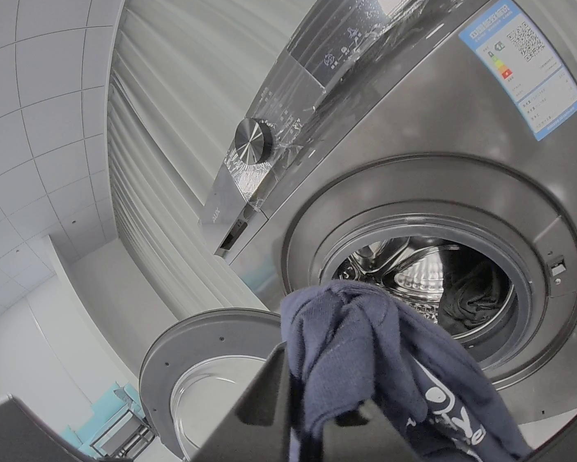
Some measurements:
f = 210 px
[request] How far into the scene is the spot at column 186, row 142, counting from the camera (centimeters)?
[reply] about 114.7 centimeters
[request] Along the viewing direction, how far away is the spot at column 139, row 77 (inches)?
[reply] about 45.1 inches
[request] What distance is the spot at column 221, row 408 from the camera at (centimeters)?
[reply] about 33.2 centimeters
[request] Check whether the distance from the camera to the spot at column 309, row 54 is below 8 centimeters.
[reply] nope
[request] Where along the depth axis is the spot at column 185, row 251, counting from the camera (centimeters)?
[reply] about 183.1 centimeters
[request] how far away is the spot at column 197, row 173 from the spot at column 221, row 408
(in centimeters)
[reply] about 119.2 centimeters
